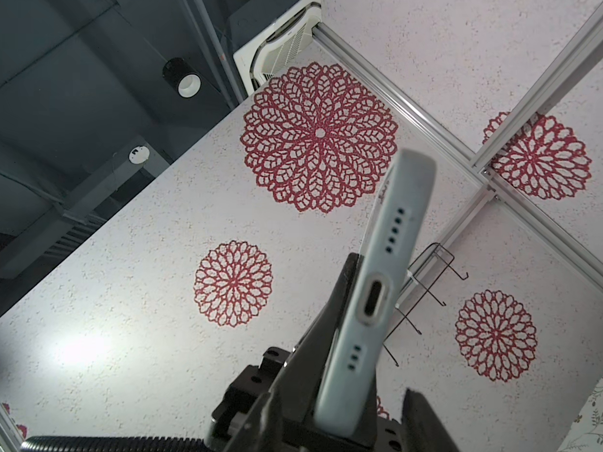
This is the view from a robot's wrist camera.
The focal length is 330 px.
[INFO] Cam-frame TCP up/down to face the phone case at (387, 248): up
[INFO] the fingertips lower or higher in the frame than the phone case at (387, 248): lower
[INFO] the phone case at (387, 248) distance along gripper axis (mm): 7
